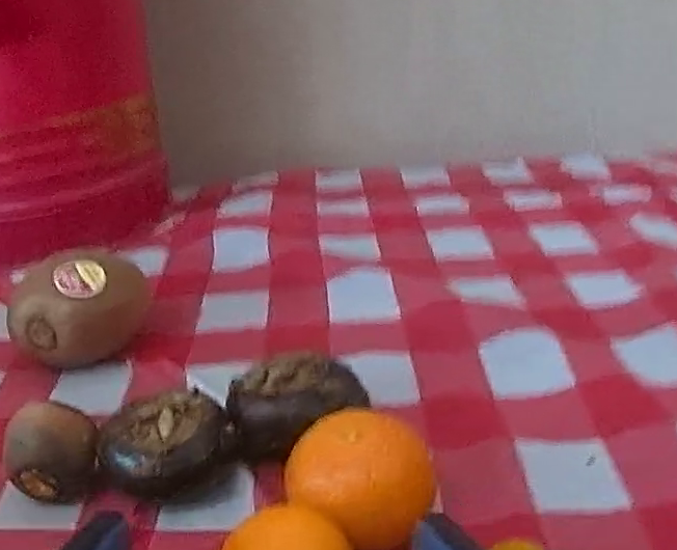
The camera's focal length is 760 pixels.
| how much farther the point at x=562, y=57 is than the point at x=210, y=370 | 23.4 cm |
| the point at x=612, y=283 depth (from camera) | 33.6 cm |
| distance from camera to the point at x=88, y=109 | 38.8 cm |
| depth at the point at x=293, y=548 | 15.9 cm |
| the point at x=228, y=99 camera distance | 52.0 cm |
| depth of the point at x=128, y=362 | 29.5 cm |
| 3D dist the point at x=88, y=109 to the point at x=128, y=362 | 16.2 cm |
